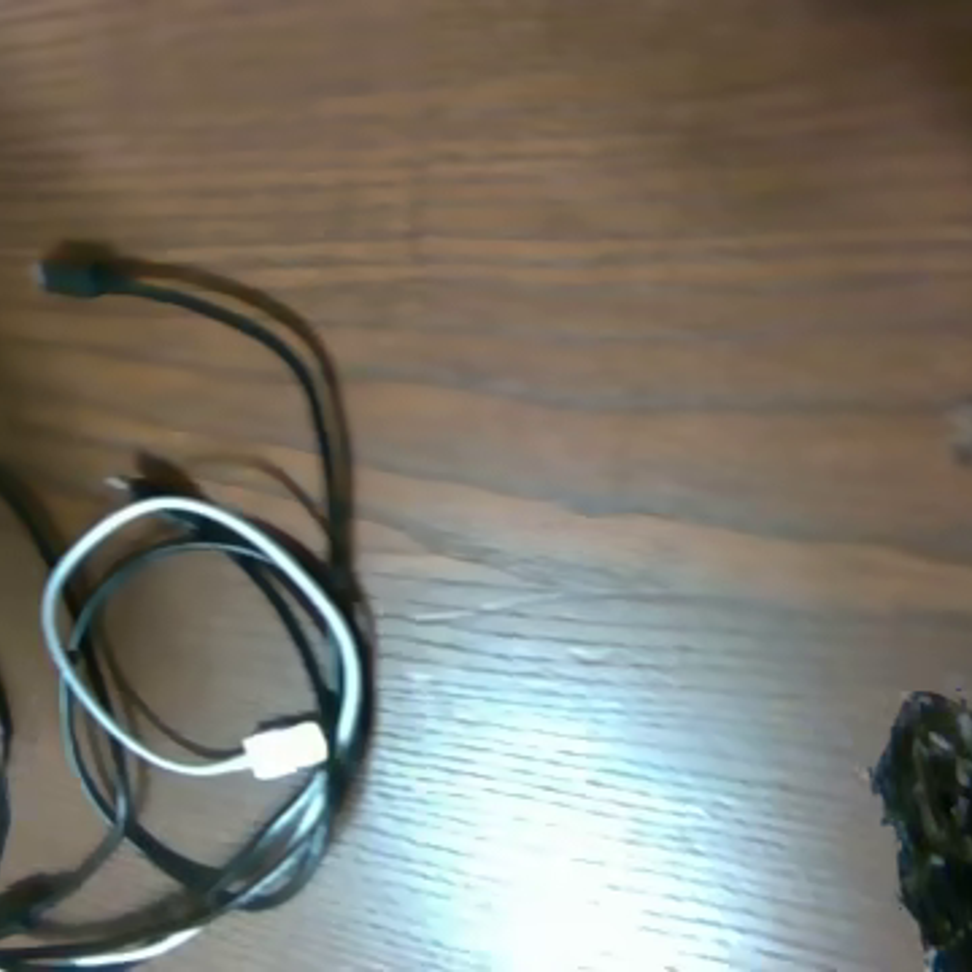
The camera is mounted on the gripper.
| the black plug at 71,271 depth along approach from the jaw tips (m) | 0.199 |
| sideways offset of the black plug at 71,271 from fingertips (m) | 0.108 left |
